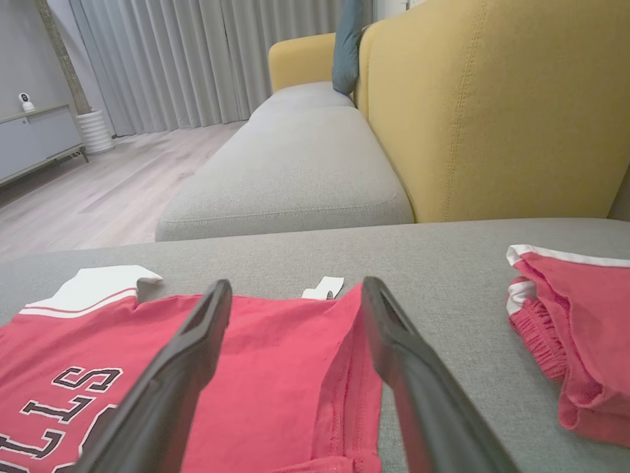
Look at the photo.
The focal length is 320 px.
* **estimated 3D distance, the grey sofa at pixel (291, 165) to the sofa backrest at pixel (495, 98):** 43.6 centimeters.
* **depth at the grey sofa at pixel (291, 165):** 79.4 centimeters.
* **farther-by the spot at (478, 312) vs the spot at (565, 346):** 9.5 centimeters.
